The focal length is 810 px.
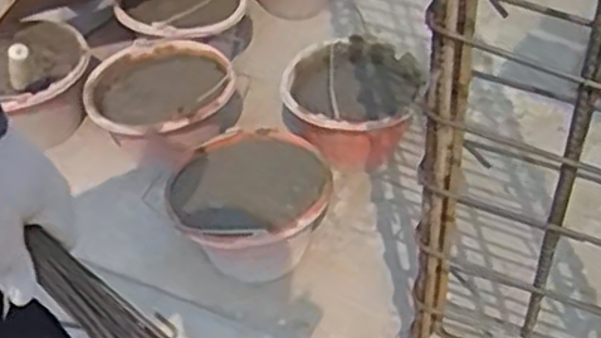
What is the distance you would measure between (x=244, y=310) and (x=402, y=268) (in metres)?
0.264

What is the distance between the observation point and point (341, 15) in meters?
1.790

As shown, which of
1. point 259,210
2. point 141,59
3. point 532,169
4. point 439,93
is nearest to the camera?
point 439,93

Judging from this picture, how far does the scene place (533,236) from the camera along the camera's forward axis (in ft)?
4.302

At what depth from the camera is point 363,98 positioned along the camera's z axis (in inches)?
56.75

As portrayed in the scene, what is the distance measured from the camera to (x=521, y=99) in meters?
1.543

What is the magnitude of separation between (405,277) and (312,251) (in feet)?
0.536

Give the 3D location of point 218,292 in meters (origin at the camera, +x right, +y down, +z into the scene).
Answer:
(-0.133, 0.201, 1.337)

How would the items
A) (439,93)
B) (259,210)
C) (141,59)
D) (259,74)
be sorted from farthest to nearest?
1. (259,74)
2. (141,59)
3. (259,210)
4. (439,93)

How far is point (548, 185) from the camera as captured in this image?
1.376 meters

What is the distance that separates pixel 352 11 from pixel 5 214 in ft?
4.380

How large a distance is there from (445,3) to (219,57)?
836mm

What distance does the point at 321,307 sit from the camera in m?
1.278

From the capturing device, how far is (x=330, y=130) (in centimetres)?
138.7

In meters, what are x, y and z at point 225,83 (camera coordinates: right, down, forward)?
(-0.130, -0.150, 1.438)

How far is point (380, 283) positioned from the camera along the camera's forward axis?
130.5 centimetres

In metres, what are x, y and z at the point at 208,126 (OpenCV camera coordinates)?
(-0.163, -0.076, 1.455)

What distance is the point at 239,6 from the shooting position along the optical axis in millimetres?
1618

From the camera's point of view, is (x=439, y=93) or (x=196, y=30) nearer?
(x=439, y=93)

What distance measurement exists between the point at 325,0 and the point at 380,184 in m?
0.538

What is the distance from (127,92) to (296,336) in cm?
53.6

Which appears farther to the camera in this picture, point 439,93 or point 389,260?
point 389,260

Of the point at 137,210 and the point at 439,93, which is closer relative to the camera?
the point at 439,93
